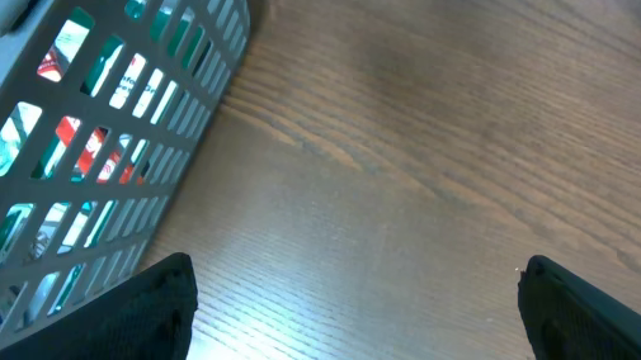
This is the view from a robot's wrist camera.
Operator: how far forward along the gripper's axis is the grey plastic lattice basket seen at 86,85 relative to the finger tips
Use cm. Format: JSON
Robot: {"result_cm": 8.8}
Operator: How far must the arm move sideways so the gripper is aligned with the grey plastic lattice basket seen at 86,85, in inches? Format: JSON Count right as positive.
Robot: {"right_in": -4.3}
